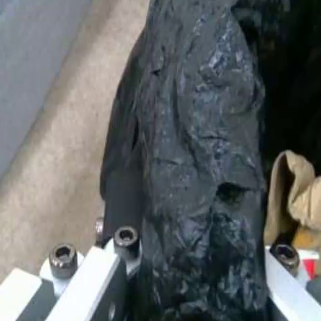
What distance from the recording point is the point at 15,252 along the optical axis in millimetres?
469

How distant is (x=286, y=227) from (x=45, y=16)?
0.462m

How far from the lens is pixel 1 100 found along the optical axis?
0.464 metres

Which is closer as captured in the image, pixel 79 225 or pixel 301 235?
pixel 301 235

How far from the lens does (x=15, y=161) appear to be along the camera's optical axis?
530 mm

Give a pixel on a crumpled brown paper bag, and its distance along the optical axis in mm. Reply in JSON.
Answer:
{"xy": [311, 207], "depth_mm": 229}

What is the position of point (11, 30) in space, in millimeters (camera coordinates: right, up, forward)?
(-223, 146, 450)

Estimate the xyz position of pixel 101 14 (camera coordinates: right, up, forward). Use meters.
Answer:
(-0.131, 0.241, 0.683)

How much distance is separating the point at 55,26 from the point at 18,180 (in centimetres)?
21.8

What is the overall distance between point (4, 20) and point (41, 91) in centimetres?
13.6

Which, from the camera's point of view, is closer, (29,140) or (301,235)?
(301,235)

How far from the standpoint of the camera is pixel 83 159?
537 millimetres

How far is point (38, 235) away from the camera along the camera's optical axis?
1.576 ft

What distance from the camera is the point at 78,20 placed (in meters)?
0.636

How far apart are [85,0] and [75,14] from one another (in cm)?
4.8

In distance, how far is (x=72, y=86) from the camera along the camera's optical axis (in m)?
0.600

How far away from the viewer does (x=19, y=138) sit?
527 millimetres

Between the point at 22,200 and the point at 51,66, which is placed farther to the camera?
the point at 51,66
